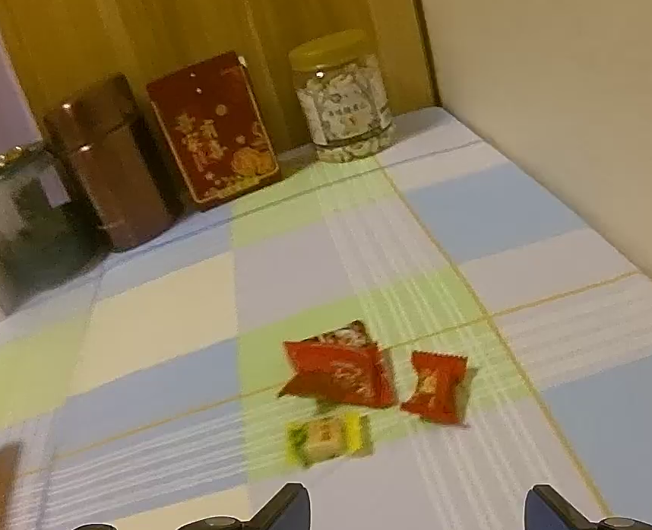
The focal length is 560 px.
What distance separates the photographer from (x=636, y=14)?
279 mm

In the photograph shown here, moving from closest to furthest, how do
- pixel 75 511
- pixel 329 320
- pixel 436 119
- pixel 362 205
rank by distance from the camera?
pixel 75 511 < pixel 329 320 < pixel 362 205 < pixel 436 119

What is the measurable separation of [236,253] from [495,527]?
38.5 centimetres

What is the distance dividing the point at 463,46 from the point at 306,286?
33.7 cm

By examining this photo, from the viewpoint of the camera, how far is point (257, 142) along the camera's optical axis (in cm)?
64.4

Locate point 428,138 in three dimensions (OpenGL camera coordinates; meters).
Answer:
(0.117, 0.151, -0.654)

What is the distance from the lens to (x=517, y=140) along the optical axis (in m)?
0.535

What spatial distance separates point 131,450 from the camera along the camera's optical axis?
37.4 centimetres

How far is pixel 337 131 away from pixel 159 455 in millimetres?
415

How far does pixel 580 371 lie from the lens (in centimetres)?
30.7

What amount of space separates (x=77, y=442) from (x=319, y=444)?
0.218 metres

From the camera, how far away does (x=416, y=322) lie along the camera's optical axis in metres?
0.390

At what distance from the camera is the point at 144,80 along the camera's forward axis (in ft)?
2.200

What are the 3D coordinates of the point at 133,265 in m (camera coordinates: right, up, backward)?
(-0.220, 0.006, -0.624)

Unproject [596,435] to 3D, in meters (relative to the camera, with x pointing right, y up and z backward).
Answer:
(0.143, -0.088, -0.266)

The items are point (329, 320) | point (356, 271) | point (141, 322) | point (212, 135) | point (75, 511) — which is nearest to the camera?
point (75, 511)

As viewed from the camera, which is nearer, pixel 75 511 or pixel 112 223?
pixel 75 511

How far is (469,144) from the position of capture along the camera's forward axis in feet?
2.019

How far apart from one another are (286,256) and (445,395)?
254 millimetres

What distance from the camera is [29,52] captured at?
62.1 centimetres

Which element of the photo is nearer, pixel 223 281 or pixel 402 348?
pixel 402 348

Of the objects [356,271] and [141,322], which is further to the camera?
[141,322]

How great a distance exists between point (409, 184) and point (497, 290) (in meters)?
0.209
